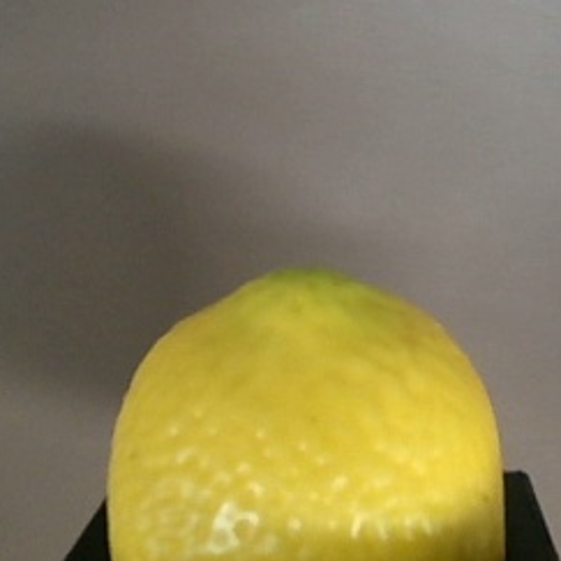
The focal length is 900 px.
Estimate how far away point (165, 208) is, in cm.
25.1
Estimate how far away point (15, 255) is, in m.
0.25
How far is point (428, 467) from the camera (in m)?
0.11
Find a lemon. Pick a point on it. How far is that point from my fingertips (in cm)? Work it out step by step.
Where the fingertips would meet: at (325, 506), depth ≈ 16.4 cm
Lemon: at (303, 476), depth ≈ 10.6 cm
Forward = object depth − fingertip depth = 10.6 − 16.4 = -5.8 cm
Right of the fingertips ≈ 0.1 cm
Down from the fingertips ≈ -2.5 cm
Total distance = √(forward² + right² + down²) = √((-5.8)² + 0.1² + (-2.5)²) = 6.3 cm
